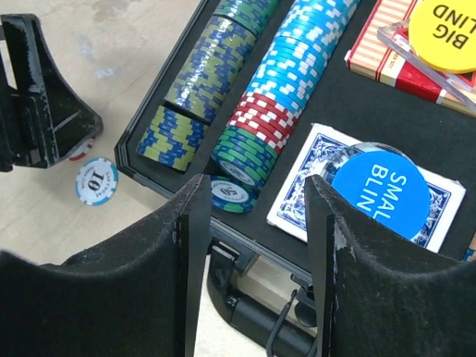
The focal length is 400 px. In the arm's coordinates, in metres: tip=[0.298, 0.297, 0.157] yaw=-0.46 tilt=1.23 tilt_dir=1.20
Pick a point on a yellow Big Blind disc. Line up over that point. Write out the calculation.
Yellow Big Blind disc: at (459, 19)
Where the gripper would land: (300, 216)
Gap right in the image ≈ 0.096 m
Gap up in the image ≈ 0.099 m
Image right, in the arm's axes = (cos(yaw), sin(yaw)) = (cos(-0.46), sin(-0.46)) = (0.896, -0.444)
Image up, in the arm's axes = (-sin(yaw), cos(yaw)) = (0.444, 0.896)
Move = gap right * image right + gap up * image up = 0.096 * (0.896, -0.444) + 0.099 * (0.444, 0.896) = (0.130, 0.046) m
Target = tip + move = (0.298, 0.297) + (0.130, 0.046) = (0.428, 0.343) m
Length of the move = sqrt(0.130^2 + 0.046^2) = 0.138 m
Already lined up (within 0.02 m)? 0.138 >= 0.02, so no
